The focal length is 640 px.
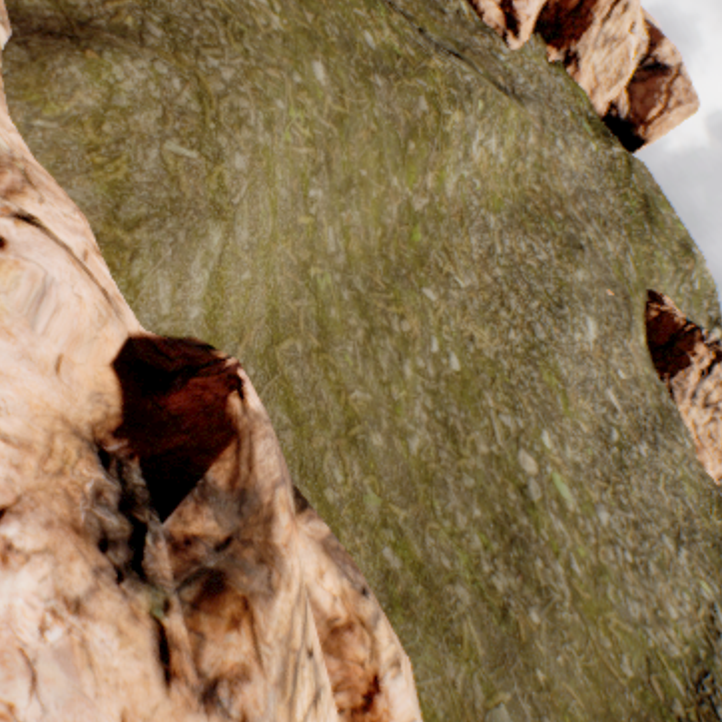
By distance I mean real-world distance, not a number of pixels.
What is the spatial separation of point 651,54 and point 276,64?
6657 centimetres

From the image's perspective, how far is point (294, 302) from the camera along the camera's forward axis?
21887mm

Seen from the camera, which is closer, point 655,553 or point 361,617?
point 361,617

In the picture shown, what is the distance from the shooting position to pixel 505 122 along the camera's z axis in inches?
1770

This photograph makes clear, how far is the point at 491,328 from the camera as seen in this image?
118ft

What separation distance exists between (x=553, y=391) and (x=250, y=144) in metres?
24.5

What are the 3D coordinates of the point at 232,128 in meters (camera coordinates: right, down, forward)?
(-4.07, -7.37, 19.13)

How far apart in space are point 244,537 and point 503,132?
129ft

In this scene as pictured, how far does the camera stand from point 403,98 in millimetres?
32864

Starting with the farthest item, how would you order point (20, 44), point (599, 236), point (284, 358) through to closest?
1. point (599, 236)
2. point (284, 358)
3. point (20, 44)

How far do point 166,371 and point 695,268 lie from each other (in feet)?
245

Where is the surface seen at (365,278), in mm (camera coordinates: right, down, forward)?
(108, -3609, 27200)

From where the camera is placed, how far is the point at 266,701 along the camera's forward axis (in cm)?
1087

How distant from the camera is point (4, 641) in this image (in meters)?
7.52

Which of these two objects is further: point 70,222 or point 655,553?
point 655,553

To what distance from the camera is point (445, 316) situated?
106ft

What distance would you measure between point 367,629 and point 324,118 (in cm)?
1898

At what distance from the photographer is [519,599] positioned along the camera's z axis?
25.4 m

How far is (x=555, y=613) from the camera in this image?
26.8m

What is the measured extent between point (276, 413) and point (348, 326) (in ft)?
21.5

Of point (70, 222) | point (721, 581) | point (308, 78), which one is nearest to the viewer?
point (70, 222)

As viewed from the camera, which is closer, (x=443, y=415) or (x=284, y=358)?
(x=284, y=358)

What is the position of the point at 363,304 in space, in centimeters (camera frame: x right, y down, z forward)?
(1, -242, 2635)
